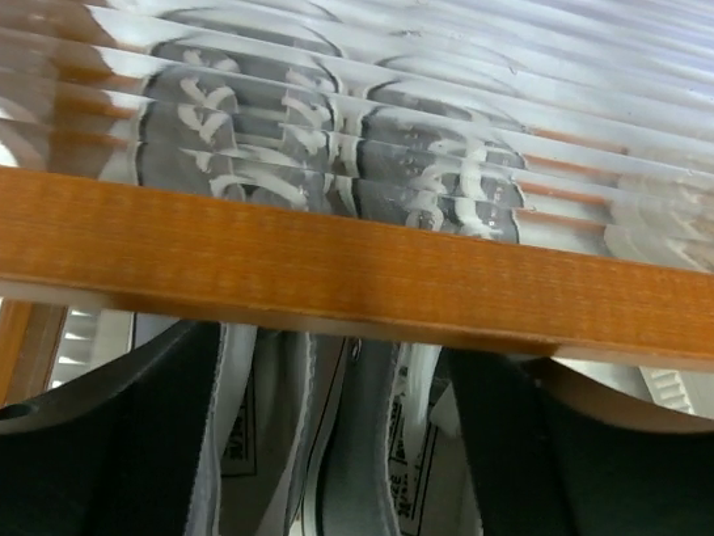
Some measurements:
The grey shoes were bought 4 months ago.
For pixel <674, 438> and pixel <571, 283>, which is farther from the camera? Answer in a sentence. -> Pixel <571, 283> is further away.
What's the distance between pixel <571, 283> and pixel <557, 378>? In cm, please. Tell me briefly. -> About 1.9 cm apart.
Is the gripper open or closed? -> It is open.
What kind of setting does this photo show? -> It shows a shoe rack or cabinet with a wooden frame and a clear ridged panel.
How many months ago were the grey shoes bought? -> 4 months ago
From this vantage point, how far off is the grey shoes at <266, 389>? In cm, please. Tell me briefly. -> 16.5 cm or so.
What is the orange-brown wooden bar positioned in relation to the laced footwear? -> The wooden bar is in front of the grey shoes, crossing over the view of them.
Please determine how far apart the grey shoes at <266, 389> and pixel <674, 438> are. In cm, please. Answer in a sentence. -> It's about 13.0 cm.
